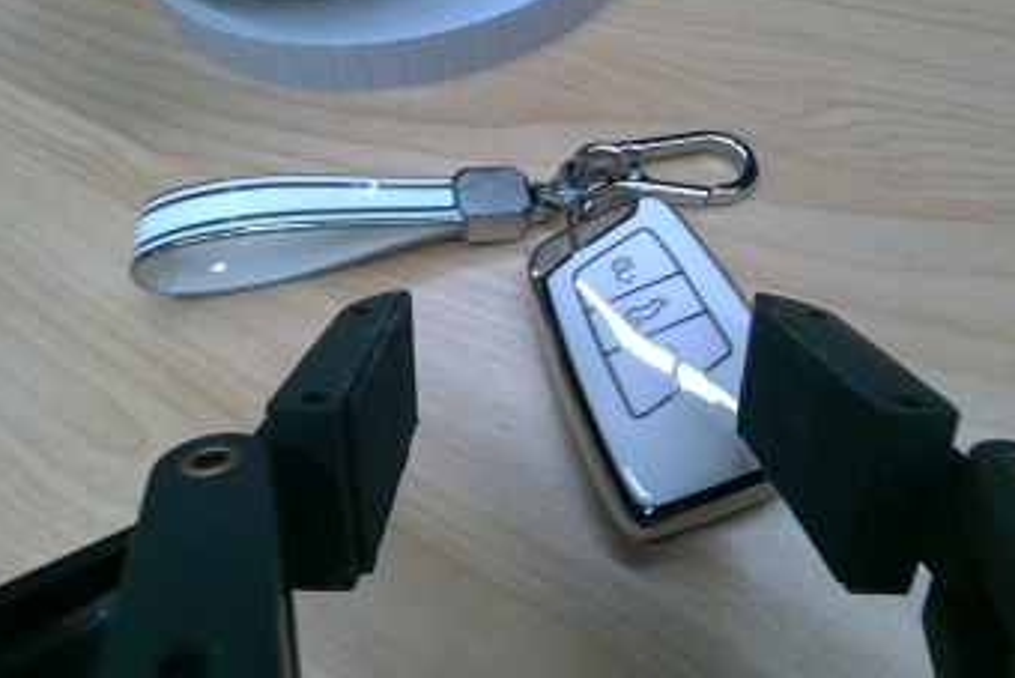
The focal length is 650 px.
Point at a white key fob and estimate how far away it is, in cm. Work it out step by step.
Pixel: (646, 309)
Edge pixels: (608, 214), (709, 517)
Size in pixels = sqrt((709 - 608)**2 + (517 - 214)**2) = 319 px
Actual size ~ 6.4 cm
Depth = focal length * actual size / size in pixels = 650 * 6.4 / 319 = 13.0 cm
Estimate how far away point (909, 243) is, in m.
0.15
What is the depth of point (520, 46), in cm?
18.9
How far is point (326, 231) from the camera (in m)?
0.14
